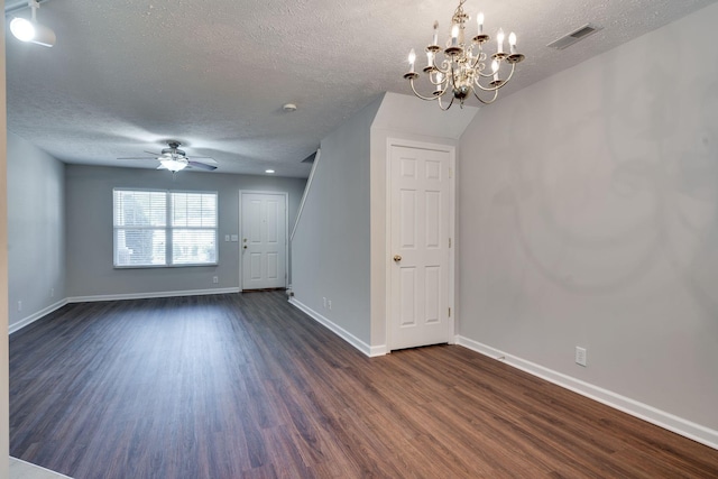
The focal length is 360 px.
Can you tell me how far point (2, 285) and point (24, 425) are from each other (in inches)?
63.1

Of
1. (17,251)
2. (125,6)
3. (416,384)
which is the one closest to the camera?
(125,6)

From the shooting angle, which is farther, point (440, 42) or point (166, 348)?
point (166, 348)

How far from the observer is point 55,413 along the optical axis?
2.46 metres

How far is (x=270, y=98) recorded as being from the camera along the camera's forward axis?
3.39 m

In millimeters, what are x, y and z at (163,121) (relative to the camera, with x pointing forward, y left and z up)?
(4059, 2206, 1327)

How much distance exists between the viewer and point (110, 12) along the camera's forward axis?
2053 mm

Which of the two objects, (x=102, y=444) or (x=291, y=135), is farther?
(x=291, y=135)

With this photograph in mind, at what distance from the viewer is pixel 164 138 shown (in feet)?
15.6

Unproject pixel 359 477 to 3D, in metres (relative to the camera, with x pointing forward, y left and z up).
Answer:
(1.81, 0.00, -1.20)

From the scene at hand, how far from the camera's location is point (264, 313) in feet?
18.2

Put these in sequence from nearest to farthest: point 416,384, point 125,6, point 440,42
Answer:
1. point 125,6
2. point 440,42
3. point 416,384

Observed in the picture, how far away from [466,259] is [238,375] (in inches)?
99.4

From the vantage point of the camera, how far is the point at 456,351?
12.2ft

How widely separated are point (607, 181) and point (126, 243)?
294 inches

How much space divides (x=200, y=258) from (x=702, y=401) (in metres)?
7.41

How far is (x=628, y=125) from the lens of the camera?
8.10 ft

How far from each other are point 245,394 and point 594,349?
2644 mm

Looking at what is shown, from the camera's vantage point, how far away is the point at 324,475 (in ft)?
6.01

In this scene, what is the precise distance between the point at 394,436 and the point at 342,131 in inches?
127

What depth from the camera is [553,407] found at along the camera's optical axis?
8.24ft

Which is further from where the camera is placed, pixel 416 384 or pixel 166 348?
pixel 166 348

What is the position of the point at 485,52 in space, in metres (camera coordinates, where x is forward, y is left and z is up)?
(2.58, -0.91, 1.34)
